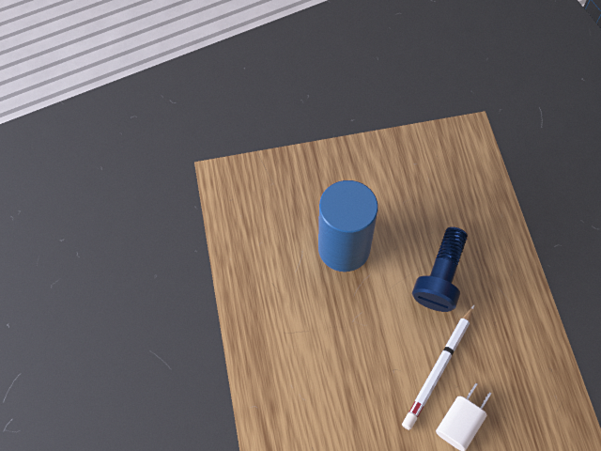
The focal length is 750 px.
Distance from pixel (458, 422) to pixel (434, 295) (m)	0.101 m
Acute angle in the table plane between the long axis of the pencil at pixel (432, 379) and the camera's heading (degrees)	33 deg
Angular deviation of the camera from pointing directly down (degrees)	25 deg
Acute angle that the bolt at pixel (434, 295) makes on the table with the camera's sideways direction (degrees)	68 deg
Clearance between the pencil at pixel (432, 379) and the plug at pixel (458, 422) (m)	0.017 m
